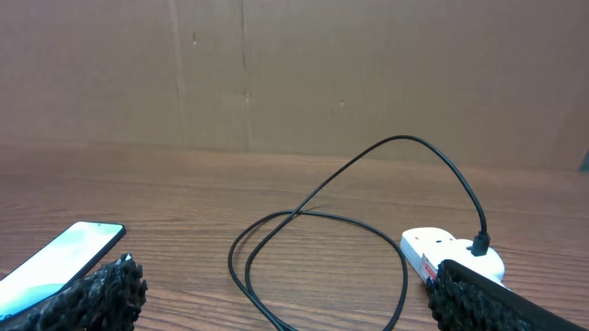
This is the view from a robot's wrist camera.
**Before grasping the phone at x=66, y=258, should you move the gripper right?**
no

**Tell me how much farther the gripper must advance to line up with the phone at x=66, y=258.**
about 19.4 centimeters

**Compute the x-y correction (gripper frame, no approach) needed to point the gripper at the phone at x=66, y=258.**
26.3 centimeters left and 17.2 centimeters down

